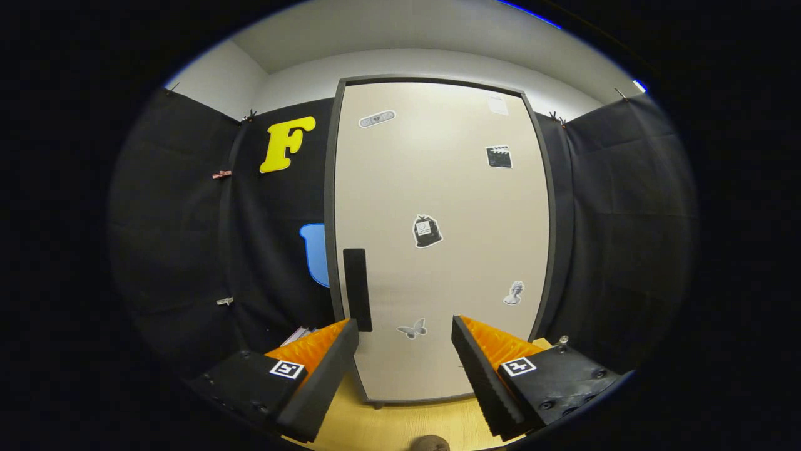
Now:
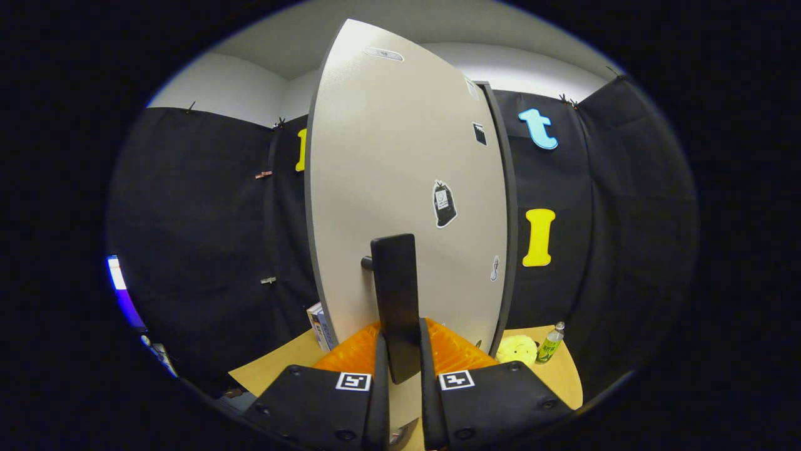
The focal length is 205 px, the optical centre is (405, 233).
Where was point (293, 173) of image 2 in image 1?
[255, 176]
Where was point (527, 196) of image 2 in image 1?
hidden
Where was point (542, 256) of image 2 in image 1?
hidden
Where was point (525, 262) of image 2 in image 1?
hidden
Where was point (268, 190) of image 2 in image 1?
[226, 194]
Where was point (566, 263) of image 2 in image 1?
hidden
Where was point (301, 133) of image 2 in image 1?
[270, 129]
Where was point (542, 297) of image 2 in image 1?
hidden
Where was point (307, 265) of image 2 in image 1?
[267, 285]
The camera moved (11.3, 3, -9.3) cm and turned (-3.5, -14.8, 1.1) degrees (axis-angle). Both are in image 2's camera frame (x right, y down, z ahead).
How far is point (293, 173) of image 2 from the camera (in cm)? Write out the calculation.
Match in image 1: (255, 176)
Lens distortion: too large to triangulate
Depth ≈ 96.1 cm
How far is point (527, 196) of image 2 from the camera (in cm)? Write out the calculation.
Match in image 1: hidden, so can't triangulate
Depth ≈ 78.4 cm
